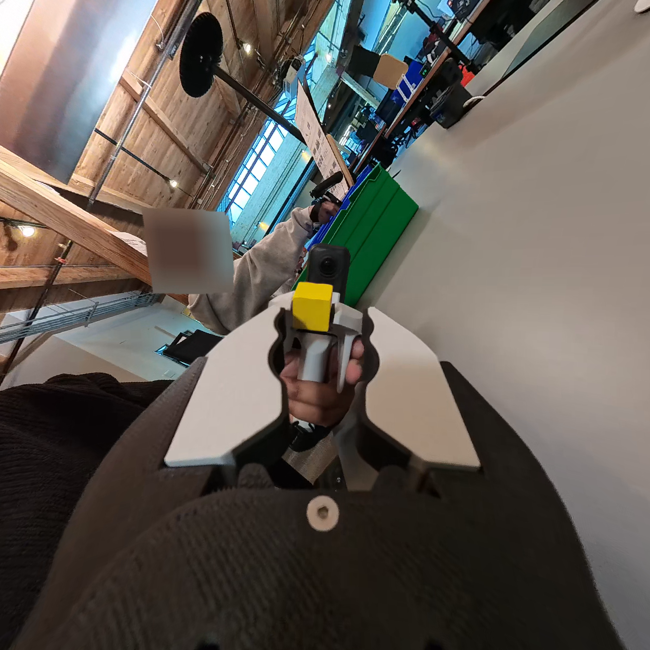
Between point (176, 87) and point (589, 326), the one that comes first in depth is point (589, 326).
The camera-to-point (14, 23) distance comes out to 155.6cm.
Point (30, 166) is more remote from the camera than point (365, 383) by 174.5cm.
